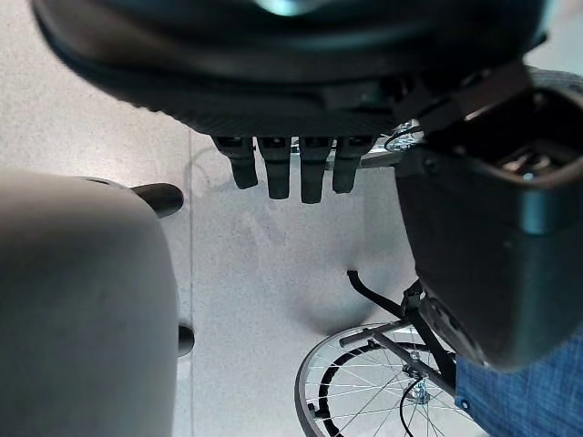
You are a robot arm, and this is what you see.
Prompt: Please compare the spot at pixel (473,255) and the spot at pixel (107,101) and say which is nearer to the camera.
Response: spot at pixel (473,255)

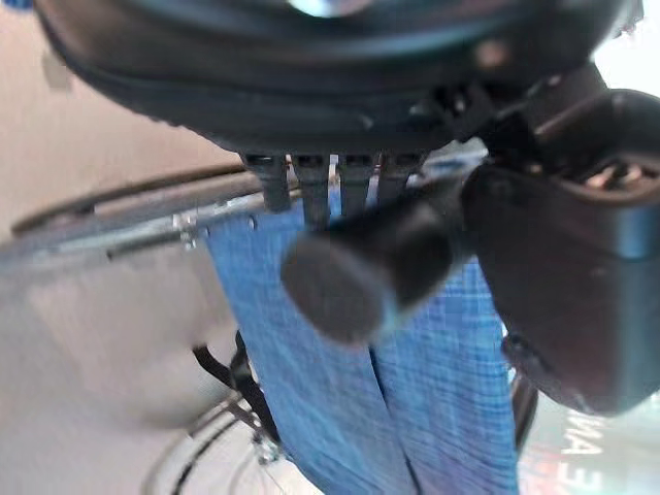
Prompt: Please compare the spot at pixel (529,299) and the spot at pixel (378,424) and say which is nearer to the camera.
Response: spot at pixel (529,299)

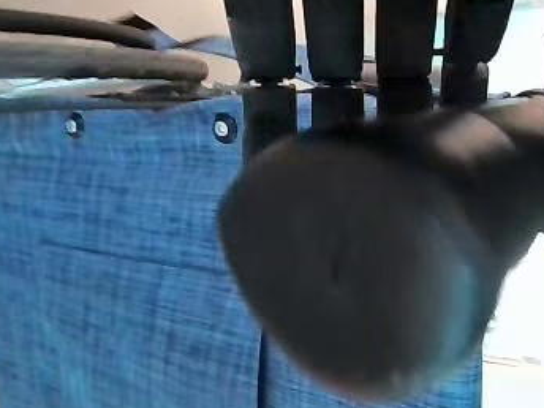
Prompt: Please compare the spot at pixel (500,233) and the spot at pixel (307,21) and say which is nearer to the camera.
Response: spot at pixel (500,233)

